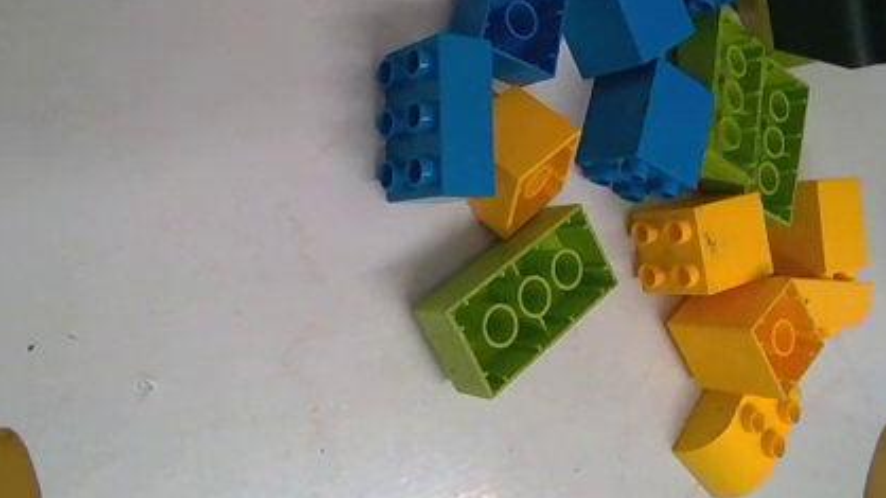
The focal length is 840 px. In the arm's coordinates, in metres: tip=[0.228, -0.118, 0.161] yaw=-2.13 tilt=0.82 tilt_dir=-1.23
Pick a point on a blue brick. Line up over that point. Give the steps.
Blue brick: at (437, 128)
Where the gripper would land: (131, 374)
Error right in the picture ≈ 0.074 m
Error up in the picture ≈ 0.068 m
Picture right, in the arm's axes = (cos(yaw), sin(yaw)) = (cos(-2.13), sin(-2.13)) = (-0.531, -0.848)
Picture up, in the arm's axes = (-sin(yaw), cos(yaw)) = (0.848, -0.531)
Move = error right × picture right + error up × picture up = 0.074 × (-0.531, -0.848) + 0.068 × (0.848, -0.531) = (0.018, -0.099) m
Goal = tip + move = (0.228, -0.118) + (0.018, -0.099) = (0.246, -0.217) m
Length of the move = √(0.018² + (-0.099)²) = 0.101 m
Lined up before the move (within 0.02 m)? 0.101 ≥ 0.02, so no
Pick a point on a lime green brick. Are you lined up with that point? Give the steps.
Lime green brick: at (785, 92)
Where the gripper would land: (131, 374)
Error right in the picture ≈ 0.245 m
Error up in the picture ≈ 0.100 m
Picture right, in the arm's axes = (cos(yaw), sin(yaw)) = (cos(-2.13), sin(-2.13)) = (-0.531, -0.848)
Picture up, in the arm's axes = (-sin(yaw), cos(yaw)) = (0.848, -0.531)
Move = error right × picture right + error up × picture up = 0.245 × (-0.531, -0.848) + 0.100 × (0.848, -0.531) = (-0.045, -0.261) m
Goal = tip + move = (0.228, -0.118) + (-0.045, -0.261) = (0.183, -0.379) m
Length of the move = √((-0.045)² + (-0.261)²) = 0.265 m
Lined up (within 0.02 m)? 0.265 ≥ 0.02, so no
